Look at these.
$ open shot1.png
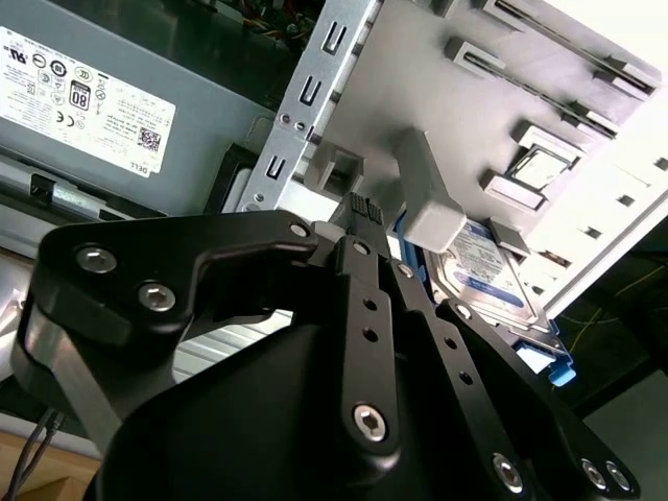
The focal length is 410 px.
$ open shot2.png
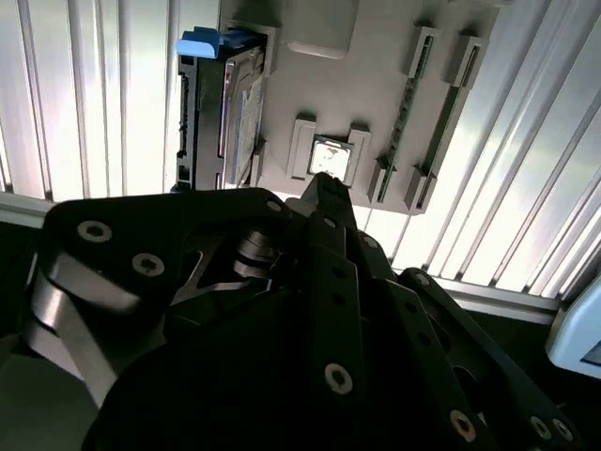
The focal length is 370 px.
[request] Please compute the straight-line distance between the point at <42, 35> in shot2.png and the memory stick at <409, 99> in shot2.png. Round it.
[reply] approx. 0.31 meters
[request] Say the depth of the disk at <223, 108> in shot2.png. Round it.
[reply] approx. 0.18 meters
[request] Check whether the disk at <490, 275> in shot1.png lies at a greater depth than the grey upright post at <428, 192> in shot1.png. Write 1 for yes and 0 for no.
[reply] 1
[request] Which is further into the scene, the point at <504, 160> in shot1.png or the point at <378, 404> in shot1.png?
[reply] the point at <504, 160> in shot1.png
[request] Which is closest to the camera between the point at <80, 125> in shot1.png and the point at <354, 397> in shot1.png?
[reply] the point at <354, 397> in shot1.png
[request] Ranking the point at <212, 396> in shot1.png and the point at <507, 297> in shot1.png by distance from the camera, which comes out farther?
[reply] the point at <507, 297> in shot1.png
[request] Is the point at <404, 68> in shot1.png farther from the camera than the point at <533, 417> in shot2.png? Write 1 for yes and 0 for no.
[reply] 1
